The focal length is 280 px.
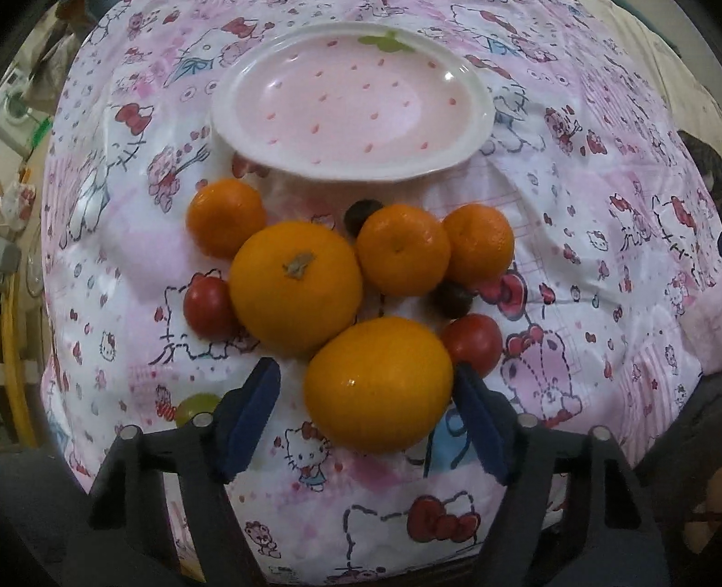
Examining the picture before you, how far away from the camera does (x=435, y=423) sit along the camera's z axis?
10.2cm

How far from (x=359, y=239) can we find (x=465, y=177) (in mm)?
88

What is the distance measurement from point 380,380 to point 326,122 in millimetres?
169

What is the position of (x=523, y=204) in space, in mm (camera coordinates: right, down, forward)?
(103, -56, 152)

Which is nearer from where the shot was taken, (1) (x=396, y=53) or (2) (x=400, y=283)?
(2) (x=400, y=283)

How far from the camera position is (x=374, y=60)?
18.4 centimetres

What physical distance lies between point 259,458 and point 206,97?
248 millimetres

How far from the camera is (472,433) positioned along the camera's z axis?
8.6cm

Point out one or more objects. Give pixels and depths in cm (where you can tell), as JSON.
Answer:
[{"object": "green fruit", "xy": [196, 407]}, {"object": "empty pink strawberry plate", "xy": [467, 142], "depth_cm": 14.6}]

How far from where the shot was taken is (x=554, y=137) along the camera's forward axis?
178mm

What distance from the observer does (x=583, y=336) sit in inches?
5.20

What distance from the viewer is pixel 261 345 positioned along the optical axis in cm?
13.8

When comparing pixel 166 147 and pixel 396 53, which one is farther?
pixel 396 53

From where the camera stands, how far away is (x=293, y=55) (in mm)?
172

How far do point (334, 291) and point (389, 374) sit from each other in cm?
3.9

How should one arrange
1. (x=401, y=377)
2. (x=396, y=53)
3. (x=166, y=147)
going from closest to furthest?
(x=401, y=377)
(x=166, y=147)
(x=396, y=53)

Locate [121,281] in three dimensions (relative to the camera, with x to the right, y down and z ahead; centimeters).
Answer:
(-14.9, -0.7, 12.9)

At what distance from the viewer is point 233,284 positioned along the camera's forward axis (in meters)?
0.113
